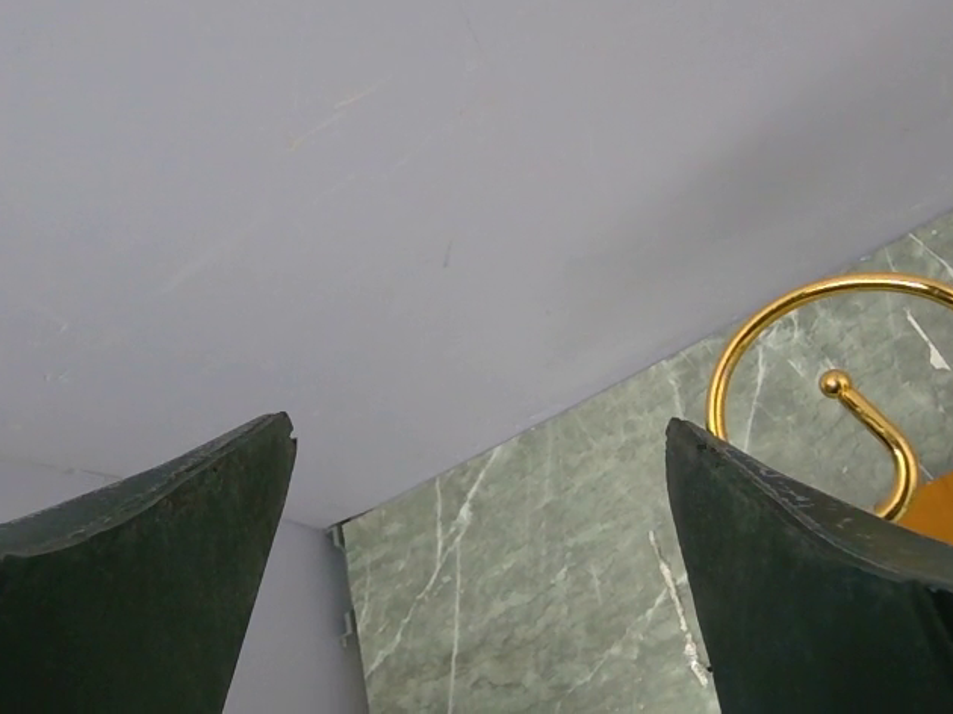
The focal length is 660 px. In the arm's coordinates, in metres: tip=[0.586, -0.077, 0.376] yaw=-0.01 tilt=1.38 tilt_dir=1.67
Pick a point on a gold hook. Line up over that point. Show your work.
Gold hook: pixel (884, 427)
Where the gripper would land: (763, 594)
Error right in the image ≈ 0.092 m
Error up in the image ≈ 0.096 m
Image right, in the arm's axes = (cos(yaw), sin(yaw)) = (cos(-0.01), sin(-0.01)) = (1.000, -0.010)
Image up, in the arm's axes = (-sin(yaw), cos(yaw)) = (0.010, 1.000)
Move = error right × image right + error up × image up = 0.092 × (1.000, -0.010) + 0.096 × (0.010, 1.000) = (0.093, 0.095) m
Target = tip + move = (0.586, -0.077) + (0.093, 0.095) = (0.679, 0.018) m
Distance to move = √(0.093² + 0.095²) = 0.133 m
Lined up before the move (within 0.02 m)? 0.133 ≥ 0.02, so no
